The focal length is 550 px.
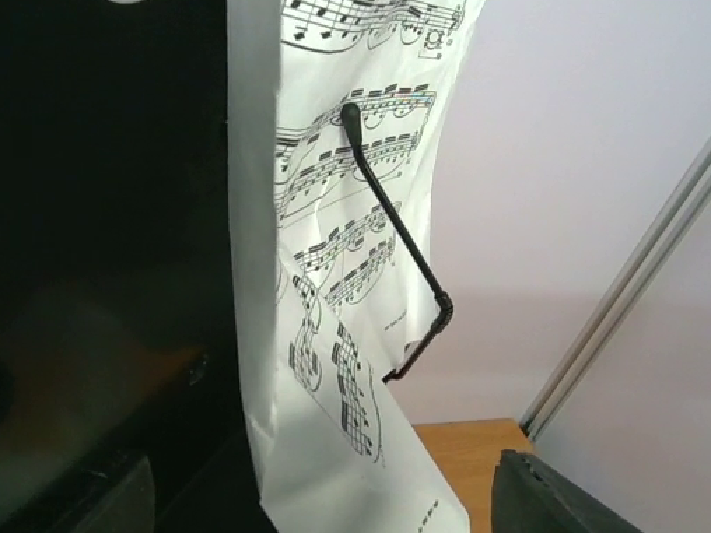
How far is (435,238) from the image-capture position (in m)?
0.642

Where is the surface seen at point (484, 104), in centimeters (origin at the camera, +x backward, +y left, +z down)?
(-56.1, -12.8, -16.1)

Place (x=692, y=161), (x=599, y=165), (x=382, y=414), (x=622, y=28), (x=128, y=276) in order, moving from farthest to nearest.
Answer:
(x=692, y=161), (x=599, y=165), (x=622, y=28), (x=382, y=414), (x=128, y=276)

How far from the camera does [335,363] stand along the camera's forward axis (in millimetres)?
137

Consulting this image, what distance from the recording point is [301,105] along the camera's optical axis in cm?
11.7

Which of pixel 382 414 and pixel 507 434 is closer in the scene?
pixel 382 414

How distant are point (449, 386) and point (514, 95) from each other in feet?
1.416

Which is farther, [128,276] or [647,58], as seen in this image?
[647,58]

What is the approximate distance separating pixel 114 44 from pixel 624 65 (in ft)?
2.063

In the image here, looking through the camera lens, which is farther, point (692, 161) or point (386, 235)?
point (692, 161)

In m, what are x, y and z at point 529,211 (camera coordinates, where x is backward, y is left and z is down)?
(-0.665, -0.205, -0.064)

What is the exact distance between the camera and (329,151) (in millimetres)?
156

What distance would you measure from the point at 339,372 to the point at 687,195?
0.729 meters

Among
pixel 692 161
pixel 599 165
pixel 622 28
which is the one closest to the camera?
pixel 622 28

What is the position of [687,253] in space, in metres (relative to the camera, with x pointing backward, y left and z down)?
(-0.733, -0.428, -0.015)

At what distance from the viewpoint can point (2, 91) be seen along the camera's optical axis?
5.9 cm

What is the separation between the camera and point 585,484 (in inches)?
33.38

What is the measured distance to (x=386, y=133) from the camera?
18.7cm

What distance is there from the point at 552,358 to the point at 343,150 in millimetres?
779

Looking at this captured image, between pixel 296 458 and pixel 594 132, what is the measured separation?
2.028 ft

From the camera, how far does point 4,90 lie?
0.193 ft

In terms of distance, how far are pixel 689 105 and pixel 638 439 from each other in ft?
1.451

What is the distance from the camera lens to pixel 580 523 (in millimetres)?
70
